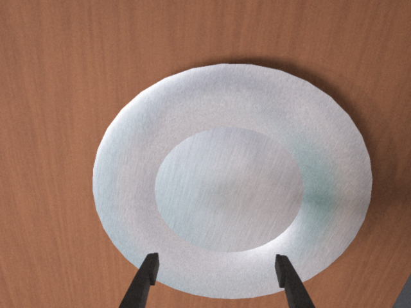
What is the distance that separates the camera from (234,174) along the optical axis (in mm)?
193

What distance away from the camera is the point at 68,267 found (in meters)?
0.24

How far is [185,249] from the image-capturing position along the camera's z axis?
22.1 centimetres

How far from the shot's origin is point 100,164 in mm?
183

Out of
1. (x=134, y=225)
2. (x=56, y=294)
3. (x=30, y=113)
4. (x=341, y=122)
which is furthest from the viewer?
(x=56, y=294)

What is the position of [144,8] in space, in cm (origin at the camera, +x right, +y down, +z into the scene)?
(-3.3, -8.0, 15.6)

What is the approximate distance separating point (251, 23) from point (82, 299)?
270 millimetres

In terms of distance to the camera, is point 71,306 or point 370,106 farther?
point 71,306

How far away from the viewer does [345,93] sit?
17.0 centimetres

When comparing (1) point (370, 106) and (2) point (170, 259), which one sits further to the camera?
(2) point (170, 259)

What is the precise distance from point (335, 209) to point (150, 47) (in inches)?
6.25

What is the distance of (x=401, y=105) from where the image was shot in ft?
0.56

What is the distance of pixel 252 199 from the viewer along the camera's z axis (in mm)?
201

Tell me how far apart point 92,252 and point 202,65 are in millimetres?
177

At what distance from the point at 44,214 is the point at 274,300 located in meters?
0.21

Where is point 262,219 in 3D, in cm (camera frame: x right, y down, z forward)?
(4.2, 4.8, 20.8)

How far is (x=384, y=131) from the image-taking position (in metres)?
0.18
